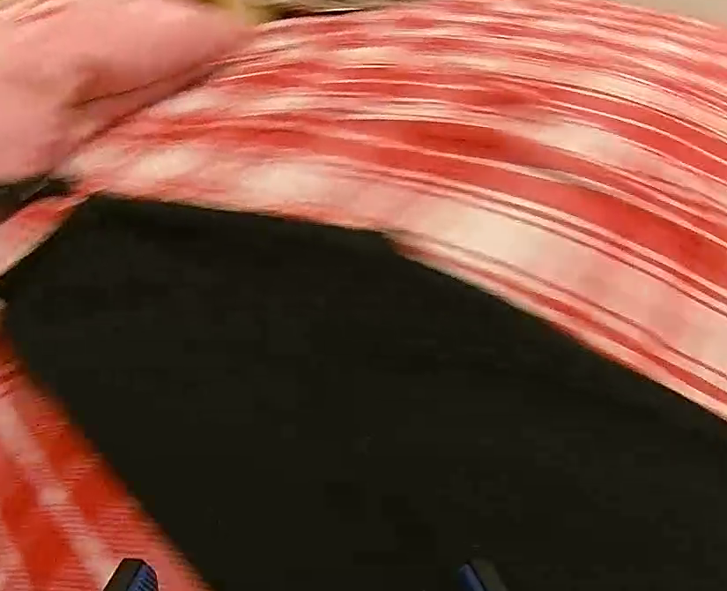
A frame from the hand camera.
Q1. Point <69, 123> vs point <435, 17>, which is nearer the lens?
a: point <435, 17>
b: point <69, 123>
A1. b

Q2. Point <421, 64> vs point <230, 414>, which is nearer the lens?
a: point <421, 64>
b: point <230, 414>
A2. b

Q3. Point <342, 49> vs point <448, 80>, which is nearer the lens?
a: point <448, 80>
b: point <342, 49>
A3. a

Q4. Depth to point <145, 195>, please.
a: 33.4 centimeters
b: 17.6 centimeters
c: 9.3 centimeters
d: 4.9 centimeters
A4. a

